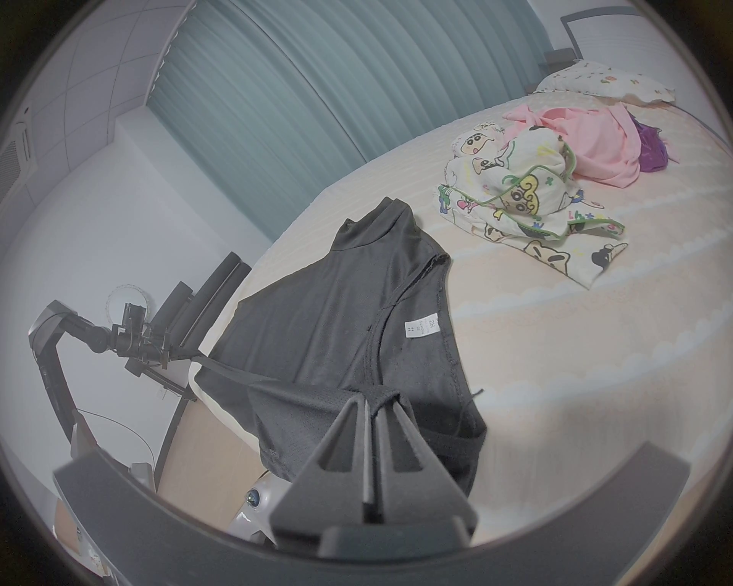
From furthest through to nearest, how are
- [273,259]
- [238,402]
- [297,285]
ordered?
[273,259] → [297,285] → [238,402]

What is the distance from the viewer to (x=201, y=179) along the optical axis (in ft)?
5.55

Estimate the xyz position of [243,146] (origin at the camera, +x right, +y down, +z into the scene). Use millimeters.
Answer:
(-1215, -1455, 1487)

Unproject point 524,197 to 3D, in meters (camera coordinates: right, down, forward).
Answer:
(0.140, -0.085, 0.135)

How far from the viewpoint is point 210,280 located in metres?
1.74

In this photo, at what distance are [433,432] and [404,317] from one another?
106 millimetres

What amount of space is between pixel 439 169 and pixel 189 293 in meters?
2.33

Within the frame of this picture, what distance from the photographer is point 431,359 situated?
150 millimetres

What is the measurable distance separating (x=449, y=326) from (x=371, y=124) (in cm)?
165.3

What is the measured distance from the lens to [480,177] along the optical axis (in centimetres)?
18.9

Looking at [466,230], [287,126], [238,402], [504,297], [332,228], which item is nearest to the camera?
[504,297]

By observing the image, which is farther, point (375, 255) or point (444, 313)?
point (375, 255)

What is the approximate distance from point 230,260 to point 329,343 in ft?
7.58

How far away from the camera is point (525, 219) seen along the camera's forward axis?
150mm

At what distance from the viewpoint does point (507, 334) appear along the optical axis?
0.13 m

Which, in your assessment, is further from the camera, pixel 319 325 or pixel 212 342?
pixel 212 342

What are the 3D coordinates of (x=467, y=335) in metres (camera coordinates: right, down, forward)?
(0.083, 0.035, 0.150)

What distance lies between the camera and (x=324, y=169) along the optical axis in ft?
5.21

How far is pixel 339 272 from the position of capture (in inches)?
12.93

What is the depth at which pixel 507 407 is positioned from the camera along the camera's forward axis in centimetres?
10.0

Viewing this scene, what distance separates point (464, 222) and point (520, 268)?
0.307 ft

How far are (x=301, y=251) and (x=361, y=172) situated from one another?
0.72 metres

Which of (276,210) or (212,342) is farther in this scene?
(276,210)
